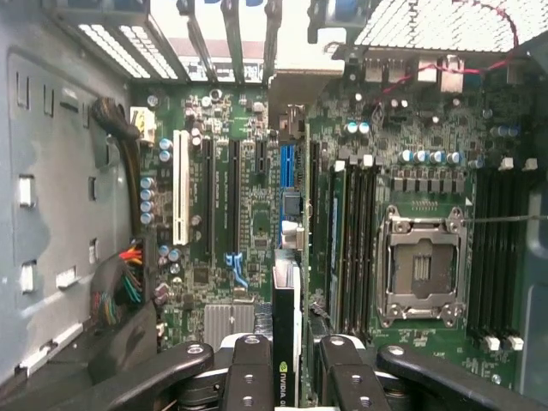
what's the real distance the spot at (278, 170) to the spot at (63, 235)
About 15 cm.
Compared to the spot at (63, 235), how much farther from the lens is the spot at (278, 170)?
Depth difference is 9 cm.
From the camera, how far is the spot at (87, 200)?
It's roughly 20 cm from the lens.
The spot at (536, 253) — depth?
The depth is 28 cm.
Camera distance of the spot at (149, 66)?
23 cm.
Given the spot at (361, 131) and the spot at (372, 27), return the one closer to the camera.
It looks like the spot at (372, 27) is nearer.
